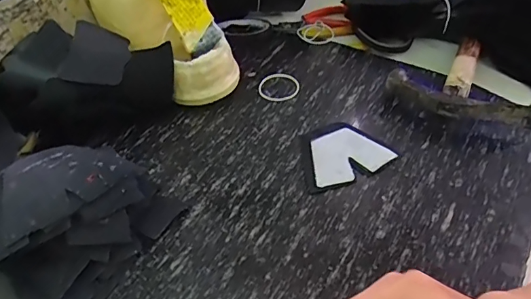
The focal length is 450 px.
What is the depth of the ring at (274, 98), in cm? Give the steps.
Edges: (257, 88), (300, 88)
True span: about 4.7 cm
Span in the image = 300 - 257 = 43 px
Depth = focal length * true span / span in the image = 450 * 4.7 / 43 = 49.2 cm
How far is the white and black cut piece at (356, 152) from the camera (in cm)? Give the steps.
Edges: (308, 188), (398, 154)
True span: about 9.2 cm
Span in the image = sqrt((398 - 308)^2 + (188 - 154)^2) = 96 px
Depth = focal length * true span / span in the image = 450 * 9.2 / 96 = 43.1 cm
